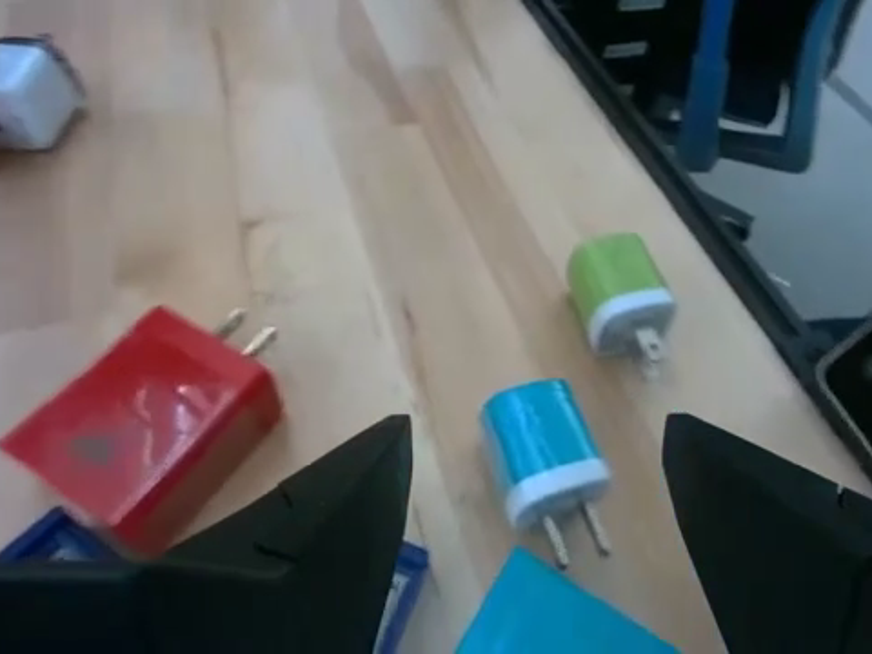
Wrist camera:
Work out how much the end effector should move sideways and vertically to point at the red plug at (135, 444). In cm, please. A rough figure will do. -> left: 10 centimetres and down: 2 centimetres
Are the gripper fingertips closer than 7 centimetres to the green charger plug at (624, 300)? Reply YES or NO. -> NO
How far ahead of the fingertips is the red plug at (135, 444), measured along the gripper's pointing direction? In cm, please. A rough figure will do. -> 4 centimetres
